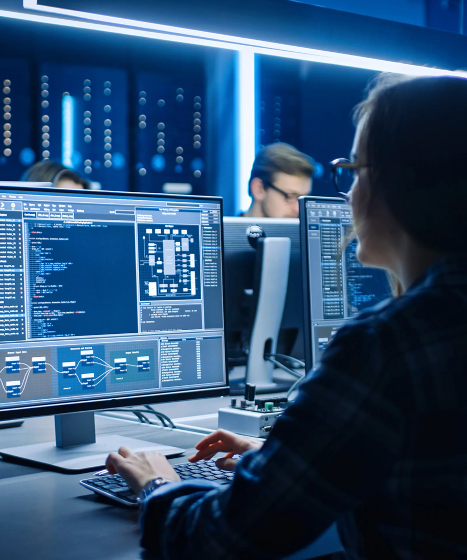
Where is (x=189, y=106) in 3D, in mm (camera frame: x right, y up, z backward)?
(-330, 1313, -4570)

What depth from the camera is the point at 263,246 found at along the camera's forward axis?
5.36ft

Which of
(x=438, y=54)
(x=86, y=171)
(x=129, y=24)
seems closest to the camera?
(x=129, y=24)

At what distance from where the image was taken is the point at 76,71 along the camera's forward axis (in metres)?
4.25

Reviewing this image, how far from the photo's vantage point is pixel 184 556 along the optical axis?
0.60m

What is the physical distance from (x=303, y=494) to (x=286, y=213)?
102 inches

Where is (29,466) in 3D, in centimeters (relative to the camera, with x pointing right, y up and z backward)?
(-36, -33, -108)

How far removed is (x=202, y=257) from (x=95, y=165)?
3286 mm

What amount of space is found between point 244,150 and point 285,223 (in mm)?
2644

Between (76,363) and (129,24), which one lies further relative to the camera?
(129,24)

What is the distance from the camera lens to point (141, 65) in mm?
4449

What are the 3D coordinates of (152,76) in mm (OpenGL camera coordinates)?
(-599, 1507, -4473)

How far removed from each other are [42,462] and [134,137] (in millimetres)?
3616

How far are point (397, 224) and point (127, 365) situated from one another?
647 mm

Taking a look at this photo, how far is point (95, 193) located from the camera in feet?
3.66

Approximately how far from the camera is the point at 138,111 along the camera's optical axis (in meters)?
4.40

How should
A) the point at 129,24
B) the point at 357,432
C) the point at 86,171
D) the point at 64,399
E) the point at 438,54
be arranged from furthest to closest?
1. the point at 86,171
2. the point at 438,54
3. the point at 129,24
4. the point at 64,399
5. the point at 357,432

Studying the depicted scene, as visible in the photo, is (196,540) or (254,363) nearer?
(196,540)

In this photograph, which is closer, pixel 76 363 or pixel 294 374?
pixel 76 363

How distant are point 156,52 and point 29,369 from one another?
3.93 meters

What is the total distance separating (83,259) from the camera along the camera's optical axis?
1094 millimetres

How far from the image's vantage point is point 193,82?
4602 millimetres

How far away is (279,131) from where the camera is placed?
4652 millimetres
